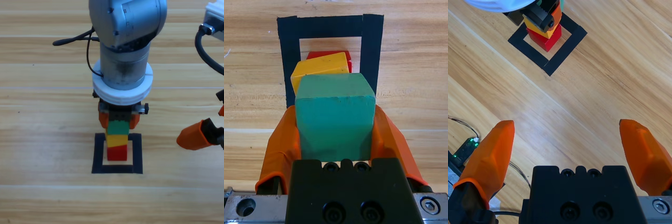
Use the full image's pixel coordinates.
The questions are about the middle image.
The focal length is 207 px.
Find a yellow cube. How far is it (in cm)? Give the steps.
Position in the image: (317, 67)
Endpoints: (291, 80), (346, 57)
Size in pixels = √((346 − 291)² + (80 − 57)²) = 60 px
Physical size ≈ 4.8 cm
Distance = focal length × physical size / size in pixels = 207 × 4.8 / 60 = 16.6 cm
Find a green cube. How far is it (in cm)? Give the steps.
Position in the image: (333, 117)
Endpoints: (296, 118), (374, 116)
Size in pixels = √((374 − 296)² + (118 − 116)²) = 78 px
Physical size ≈ 4.2 cm
Distance = focal length × physical size / size in pixels = 207 × 4.2 / 78 = 11.1 cm
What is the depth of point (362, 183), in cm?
7.1
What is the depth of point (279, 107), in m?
0.245
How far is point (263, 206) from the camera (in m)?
0.073
